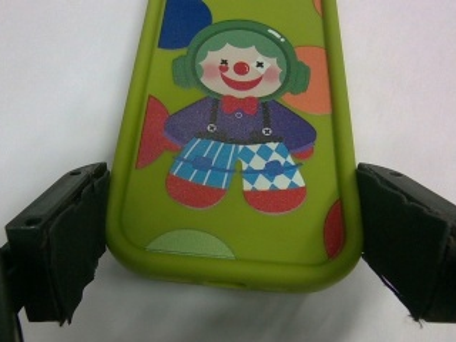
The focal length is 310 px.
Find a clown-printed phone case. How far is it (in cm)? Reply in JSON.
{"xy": [232, 210], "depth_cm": 8.5}
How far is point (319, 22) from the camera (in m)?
0.110
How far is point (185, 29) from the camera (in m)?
0.109
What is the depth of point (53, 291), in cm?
6.3
